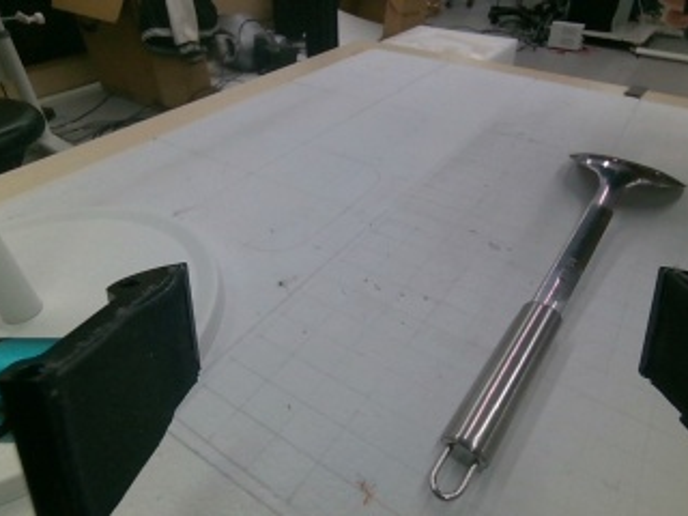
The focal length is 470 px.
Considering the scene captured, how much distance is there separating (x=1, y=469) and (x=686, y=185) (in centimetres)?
48.7

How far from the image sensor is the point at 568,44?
9.673 feet

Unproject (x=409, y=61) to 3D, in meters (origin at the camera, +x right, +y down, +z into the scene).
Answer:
(0.096, -0.285, 0.667)

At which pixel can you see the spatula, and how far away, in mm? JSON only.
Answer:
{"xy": [551, 291], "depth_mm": 272}

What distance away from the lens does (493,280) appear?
28.7 cm

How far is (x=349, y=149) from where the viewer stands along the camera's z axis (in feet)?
1.436

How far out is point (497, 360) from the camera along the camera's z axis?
231mm

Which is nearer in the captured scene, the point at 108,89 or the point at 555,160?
the point at 555,160

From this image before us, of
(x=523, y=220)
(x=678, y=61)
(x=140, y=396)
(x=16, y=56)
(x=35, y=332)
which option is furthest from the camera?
(x=678, y=61)

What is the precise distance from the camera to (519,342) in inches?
9.27

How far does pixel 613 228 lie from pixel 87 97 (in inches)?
100.01

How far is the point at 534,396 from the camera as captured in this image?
219mm

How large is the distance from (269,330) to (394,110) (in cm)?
33.9

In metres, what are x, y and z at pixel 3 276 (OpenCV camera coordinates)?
(-0.169, 0.009, 0.239)

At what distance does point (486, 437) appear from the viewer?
0.644 feet

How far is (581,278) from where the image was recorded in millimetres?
287

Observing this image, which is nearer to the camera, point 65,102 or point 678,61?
point 65,102
